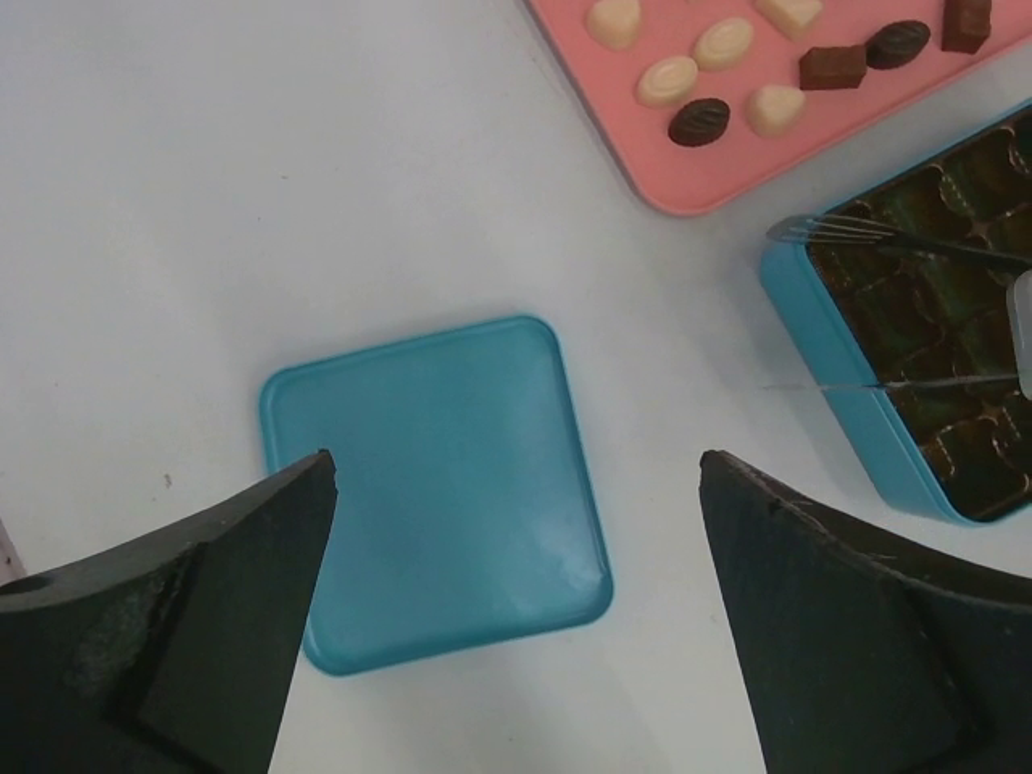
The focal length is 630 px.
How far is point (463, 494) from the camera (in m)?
0.376
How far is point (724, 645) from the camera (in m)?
0.368
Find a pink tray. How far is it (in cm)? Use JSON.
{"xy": [686, 181], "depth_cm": 38.3}
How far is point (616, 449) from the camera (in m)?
0.377
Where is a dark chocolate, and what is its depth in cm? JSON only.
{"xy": [826, 68], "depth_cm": 37.3}
